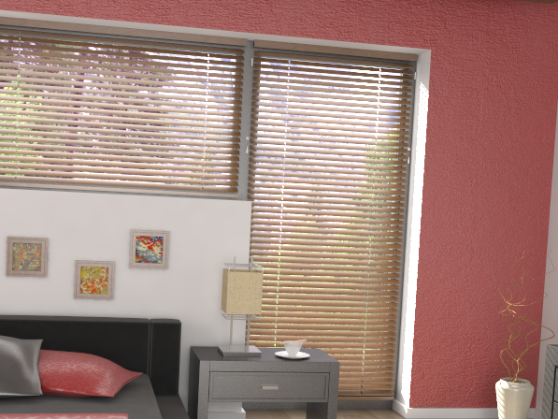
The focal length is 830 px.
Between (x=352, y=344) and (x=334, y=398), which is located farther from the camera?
(x=352, y=344)

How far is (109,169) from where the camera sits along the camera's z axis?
4542 mm

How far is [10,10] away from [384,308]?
2652mm

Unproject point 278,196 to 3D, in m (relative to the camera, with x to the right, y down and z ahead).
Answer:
(-0.01, -0.07, 4.76)

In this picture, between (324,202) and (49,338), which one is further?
(324,202)

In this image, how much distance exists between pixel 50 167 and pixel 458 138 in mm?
2280

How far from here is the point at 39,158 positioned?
4.46m

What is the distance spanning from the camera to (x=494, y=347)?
4855 millimetres

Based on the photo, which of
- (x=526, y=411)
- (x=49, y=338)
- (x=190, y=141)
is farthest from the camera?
(x=190, y=141)

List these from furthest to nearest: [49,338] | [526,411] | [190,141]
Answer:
[190,141] > [526,411] > [49,338]

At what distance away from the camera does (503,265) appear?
486 centimetres

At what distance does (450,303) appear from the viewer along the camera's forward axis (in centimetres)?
479

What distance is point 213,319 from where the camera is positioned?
439 centimetres

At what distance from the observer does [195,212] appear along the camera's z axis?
436 cm

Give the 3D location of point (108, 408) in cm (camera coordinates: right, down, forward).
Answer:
(-70, 82, 336)

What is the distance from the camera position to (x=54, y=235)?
4.20m

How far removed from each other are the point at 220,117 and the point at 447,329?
1785mm

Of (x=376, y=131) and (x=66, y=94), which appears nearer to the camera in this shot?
(x=66, y=94)

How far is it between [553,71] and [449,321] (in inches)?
61.8

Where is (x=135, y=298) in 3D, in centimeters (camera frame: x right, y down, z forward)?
(-75, 47, 430)

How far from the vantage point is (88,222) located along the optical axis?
4.24 metres

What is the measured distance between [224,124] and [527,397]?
7.18 ft

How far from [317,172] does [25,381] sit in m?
2.14
